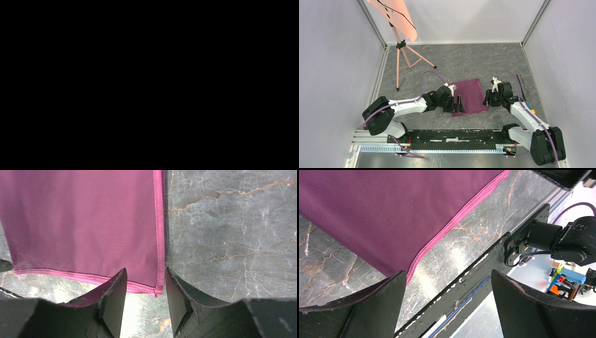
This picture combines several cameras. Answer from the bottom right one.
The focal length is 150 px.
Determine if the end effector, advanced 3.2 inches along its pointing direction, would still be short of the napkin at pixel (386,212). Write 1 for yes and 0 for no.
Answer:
0
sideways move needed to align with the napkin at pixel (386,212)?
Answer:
0.059 meters to the left
